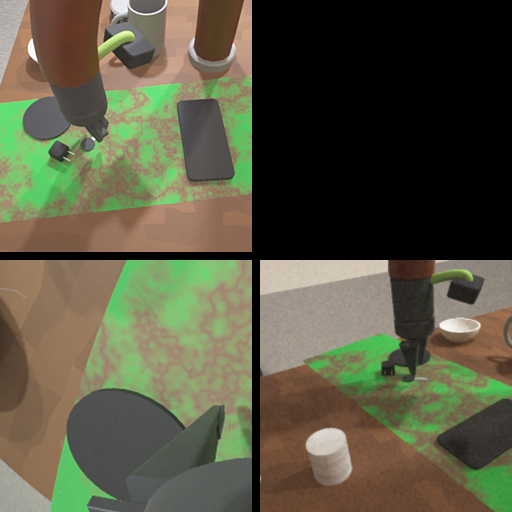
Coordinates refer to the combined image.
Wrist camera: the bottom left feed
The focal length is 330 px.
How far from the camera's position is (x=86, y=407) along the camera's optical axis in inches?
8.17

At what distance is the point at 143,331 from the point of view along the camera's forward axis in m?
0.174

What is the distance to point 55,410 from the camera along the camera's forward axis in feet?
0.744

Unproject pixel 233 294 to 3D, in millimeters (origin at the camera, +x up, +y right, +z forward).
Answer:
(44, 51, 146)

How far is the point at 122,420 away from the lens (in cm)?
20.0

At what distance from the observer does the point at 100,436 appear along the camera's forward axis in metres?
0.213

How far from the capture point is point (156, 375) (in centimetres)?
18.2

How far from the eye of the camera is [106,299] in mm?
177

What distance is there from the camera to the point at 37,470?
0.874 ft

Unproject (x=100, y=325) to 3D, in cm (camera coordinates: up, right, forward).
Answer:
(3.3, -1.5, 18.4)

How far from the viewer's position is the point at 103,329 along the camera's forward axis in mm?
185
